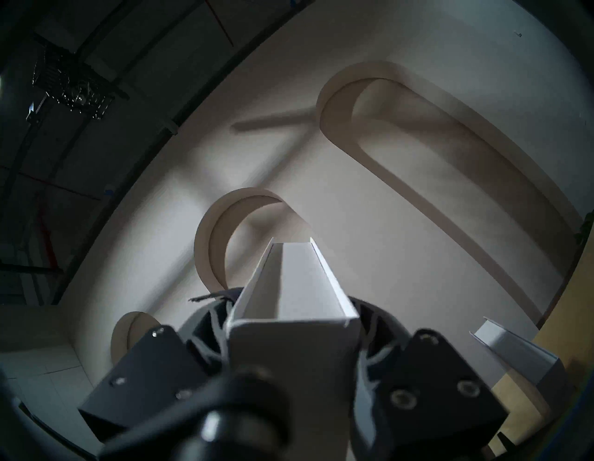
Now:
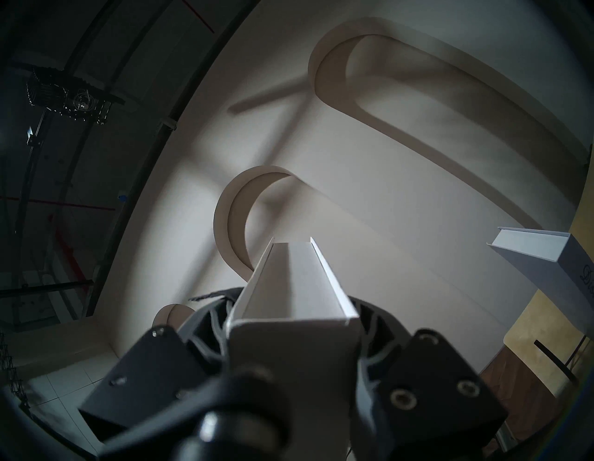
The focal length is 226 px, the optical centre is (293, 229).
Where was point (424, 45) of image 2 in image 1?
[432, 97]
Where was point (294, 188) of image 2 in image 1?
[282, 215]
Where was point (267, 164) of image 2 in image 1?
[260, 187]
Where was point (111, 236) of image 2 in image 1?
[90, 228]
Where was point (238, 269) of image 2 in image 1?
[212, 286]
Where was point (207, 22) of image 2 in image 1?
[229, 35]
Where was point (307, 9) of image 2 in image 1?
[326, 42]
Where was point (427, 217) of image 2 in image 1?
[410, 267]
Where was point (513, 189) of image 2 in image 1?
[498, 250]
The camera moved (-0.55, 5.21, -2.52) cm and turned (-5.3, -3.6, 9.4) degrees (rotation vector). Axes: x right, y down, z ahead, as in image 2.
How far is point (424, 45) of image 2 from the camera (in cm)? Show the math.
In image 1: (432, 97)
Lens distortion: too large to triangulate
Depth ~ 130.1 cm
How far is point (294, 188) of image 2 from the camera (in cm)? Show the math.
In image 1: (282, 215)
Lens distortion: small
With the camera's turn undone = (282, 215) rotated by (5.3, 3.6, -9.4) degrees = (292, 195)
Disparity in y = 195 - 188 = 7 px, too small to triangulate
Depth ~ 166.3 cm
